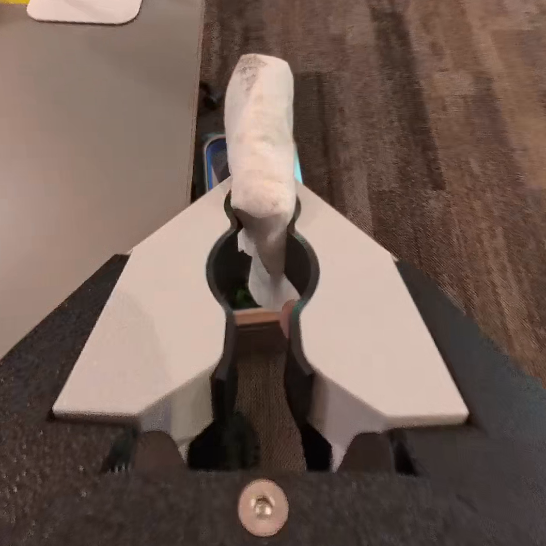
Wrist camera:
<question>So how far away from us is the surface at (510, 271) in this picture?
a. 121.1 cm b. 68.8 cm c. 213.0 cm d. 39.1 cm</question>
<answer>a</answer>
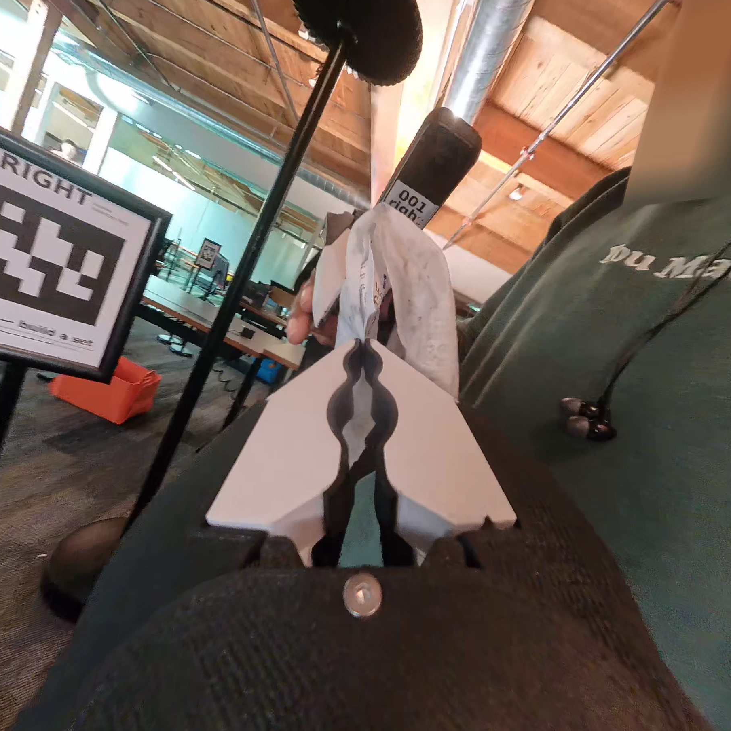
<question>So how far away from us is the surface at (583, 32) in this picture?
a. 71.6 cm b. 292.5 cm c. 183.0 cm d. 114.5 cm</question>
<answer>c</answer>
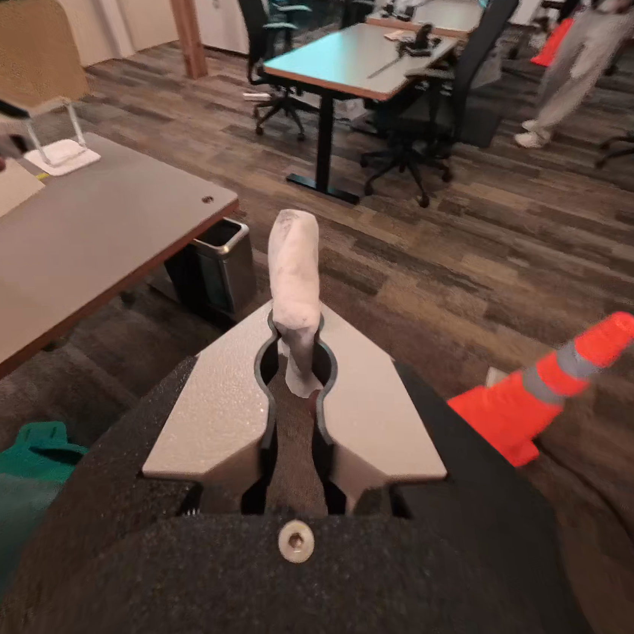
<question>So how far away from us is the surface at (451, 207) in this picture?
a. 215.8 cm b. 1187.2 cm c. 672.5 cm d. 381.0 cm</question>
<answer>a</answer>
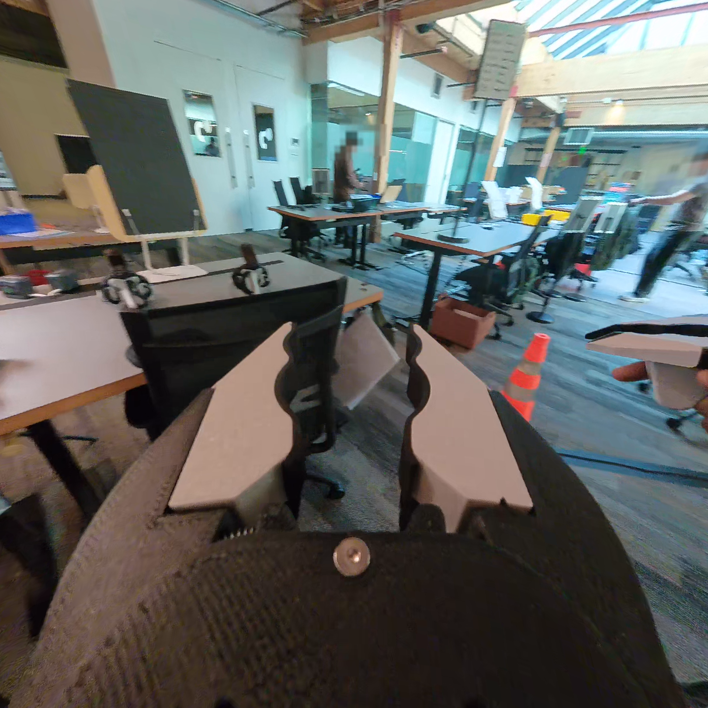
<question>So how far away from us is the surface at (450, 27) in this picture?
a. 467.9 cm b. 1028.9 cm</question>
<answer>a</answer>
